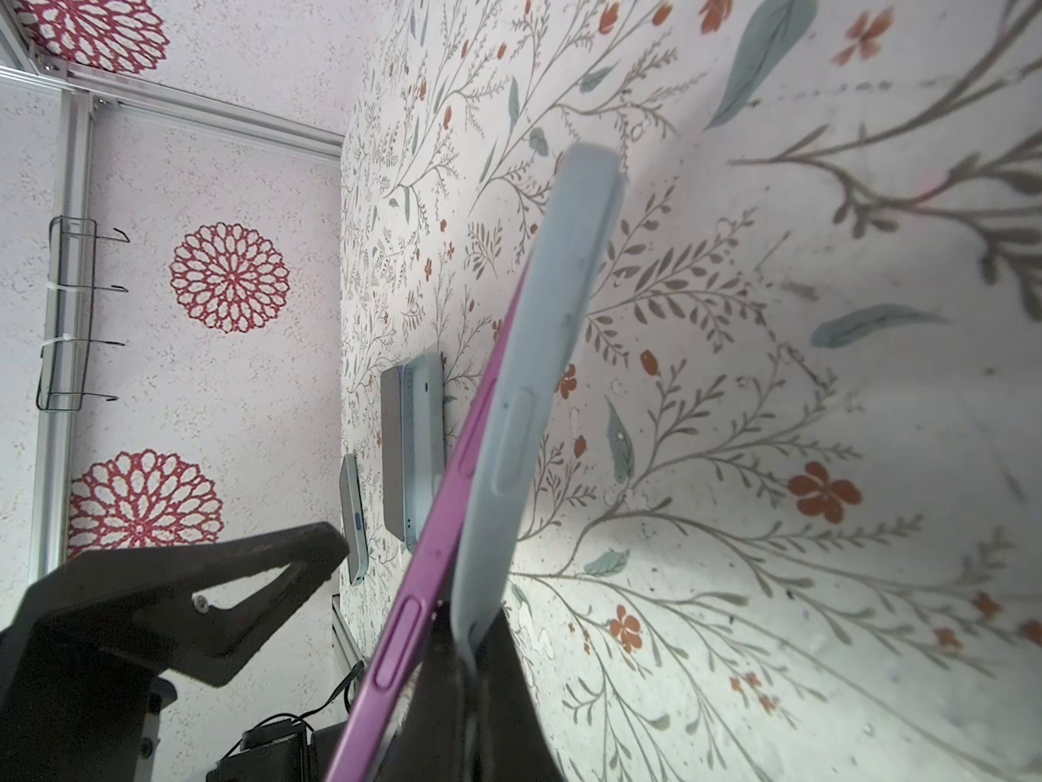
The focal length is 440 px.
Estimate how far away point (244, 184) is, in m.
0.728
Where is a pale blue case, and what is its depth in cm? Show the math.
Position in the image: (583, 210)
Endpoints: (494, 393), (550, 410)
Apparent size = √((550 - 494)² + (410 - 393)²) = 59 px
Real size ≈ 1.0 cm
Depth = focal length × real size / apparent size = 440 × 1.0 / 59 = 7.5 cm
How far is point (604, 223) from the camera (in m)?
0.077
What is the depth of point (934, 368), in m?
0.092
